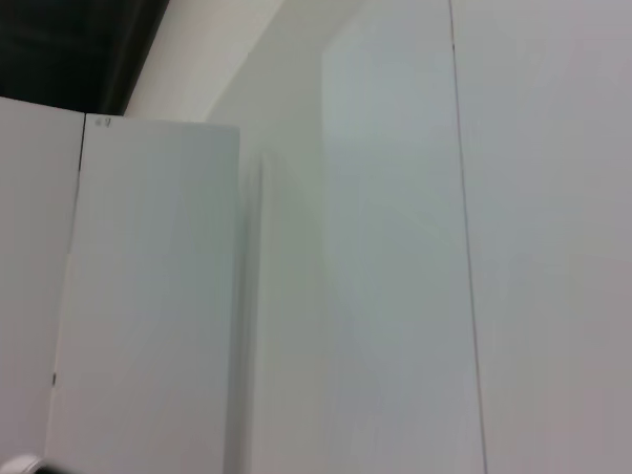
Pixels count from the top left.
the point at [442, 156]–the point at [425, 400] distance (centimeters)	28.5
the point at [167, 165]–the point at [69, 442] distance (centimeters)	59.4
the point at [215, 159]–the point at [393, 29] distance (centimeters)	64.8
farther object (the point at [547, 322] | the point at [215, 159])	point at [215, 159]
